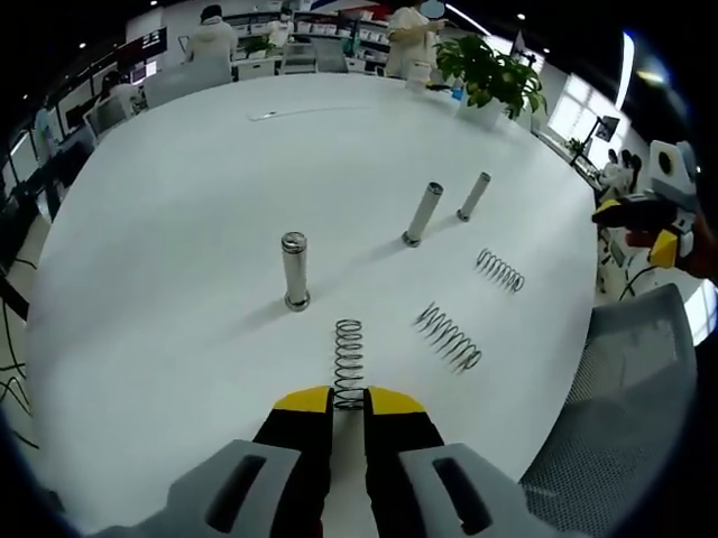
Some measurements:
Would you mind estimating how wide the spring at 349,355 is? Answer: 1.7cm
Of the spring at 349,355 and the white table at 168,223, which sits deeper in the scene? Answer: the white table
